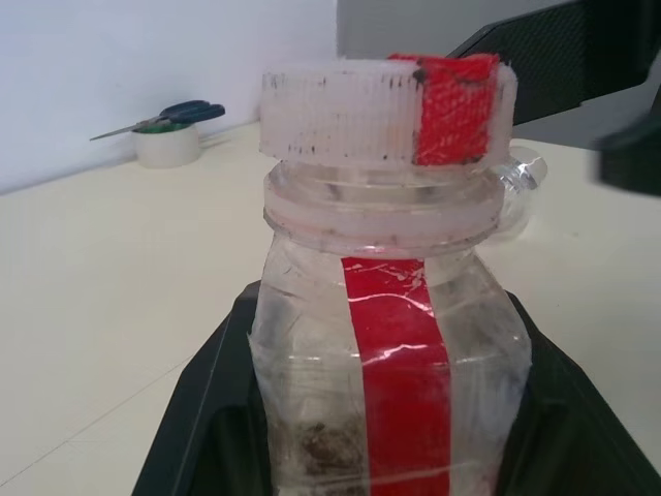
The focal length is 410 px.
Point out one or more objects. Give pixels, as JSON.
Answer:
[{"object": "wine glass", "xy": [522, 181]}]

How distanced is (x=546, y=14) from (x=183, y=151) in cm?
51.8

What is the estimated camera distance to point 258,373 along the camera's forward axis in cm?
6.2

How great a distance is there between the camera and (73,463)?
191 mm

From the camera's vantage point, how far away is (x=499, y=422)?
0.061 metres

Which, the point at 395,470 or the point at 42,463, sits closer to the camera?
the point at 395,470

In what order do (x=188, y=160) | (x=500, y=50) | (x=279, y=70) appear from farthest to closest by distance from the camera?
(x=188, y=160), (x=500, y=50), (x=279, y=70)

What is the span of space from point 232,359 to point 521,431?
0.150 ft

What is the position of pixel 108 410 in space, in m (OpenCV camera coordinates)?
(-0.117, 0.085, 0.216)

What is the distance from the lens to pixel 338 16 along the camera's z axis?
0.778 metres

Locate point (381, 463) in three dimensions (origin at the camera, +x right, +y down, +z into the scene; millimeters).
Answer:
(8, 32, 61)

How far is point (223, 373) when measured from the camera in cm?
6.3

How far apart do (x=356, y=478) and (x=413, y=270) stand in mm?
33

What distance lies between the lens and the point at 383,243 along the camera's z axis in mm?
61

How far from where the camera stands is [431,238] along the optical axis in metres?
0.061

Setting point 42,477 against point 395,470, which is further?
point 42,477

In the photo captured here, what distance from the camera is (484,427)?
6.1 cm

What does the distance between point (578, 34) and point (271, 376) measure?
0.102 metres
